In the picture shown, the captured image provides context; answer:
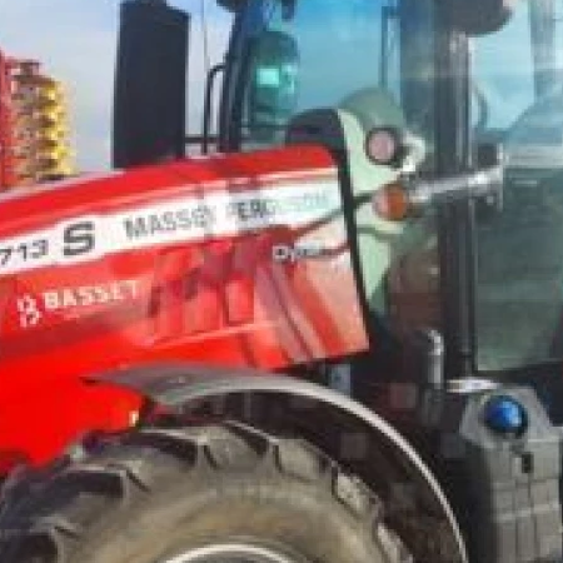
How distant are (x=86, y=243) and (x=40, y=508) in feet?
2.69

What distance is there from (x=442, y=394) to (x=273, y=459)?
2.58ft

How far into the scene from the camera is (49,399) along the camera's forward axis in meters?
3.33

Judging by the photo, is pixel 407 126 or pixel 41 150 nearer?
pixel 407 126

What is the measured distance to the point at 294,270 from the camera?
144 inches

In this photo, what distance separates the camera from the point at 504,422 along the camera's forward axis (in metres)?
3.62

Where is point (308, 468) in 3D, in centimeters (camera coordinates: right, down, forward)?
(6, 42, 308)

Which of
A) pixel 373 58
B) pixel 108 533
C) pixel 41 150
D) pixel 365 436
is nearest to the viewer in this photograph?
pixel 108 533

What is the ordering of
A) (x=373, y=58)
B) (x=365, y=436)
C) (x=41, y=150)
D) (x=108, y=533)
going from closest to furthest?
(x=108, y=533)
(x=365, y=436)
(x=373, y=58)
(x=41, y=150)

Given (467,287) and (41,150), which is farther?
(41,150)

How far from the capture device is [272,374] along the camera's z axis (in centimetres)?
333

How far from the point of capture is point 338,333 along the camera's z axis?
147 inches

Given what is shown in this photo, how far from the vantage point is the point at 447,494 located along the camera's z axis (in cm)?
363

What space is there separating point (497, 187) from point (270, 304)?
0.72m

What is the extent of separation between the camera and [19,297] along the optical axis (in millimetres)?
3311

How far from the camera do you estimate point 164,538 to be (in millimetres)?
2864

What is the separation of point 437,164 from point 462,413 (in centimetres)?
69

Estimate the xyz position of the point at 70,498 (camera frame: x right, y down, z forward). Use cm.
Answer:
(-43, 44, 280)

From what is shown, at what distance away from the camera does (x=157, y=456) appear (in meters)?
2.92

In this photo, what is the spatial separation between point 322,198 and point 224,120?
40.2 inches

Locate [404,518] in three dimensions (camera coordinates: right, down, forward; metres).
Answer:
(0.32, 0.62, 3.54)

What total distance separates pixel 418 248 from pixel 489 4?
83 cm
